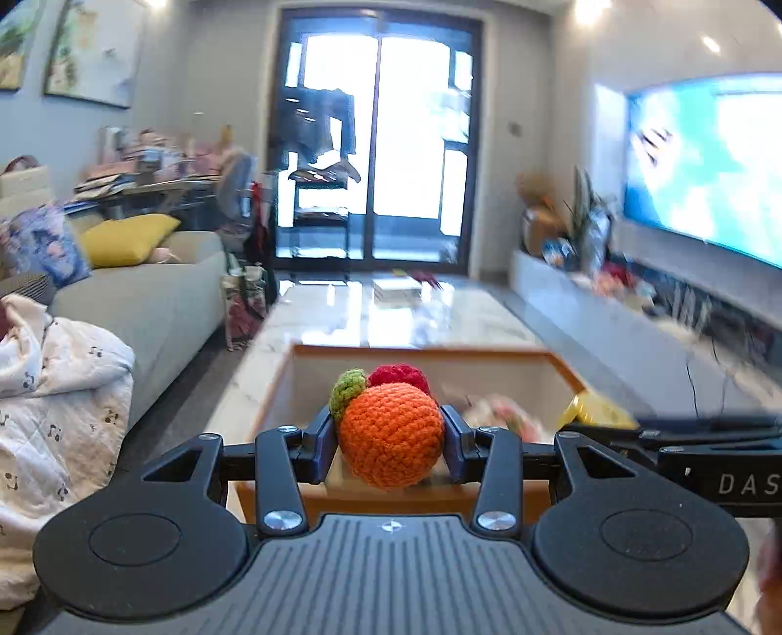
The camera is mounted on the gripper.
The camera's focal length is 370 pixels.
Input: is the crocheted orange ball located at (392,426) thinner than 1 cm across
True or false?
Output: false
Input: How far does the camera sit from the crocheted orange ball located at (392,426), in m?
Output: 0.113 m
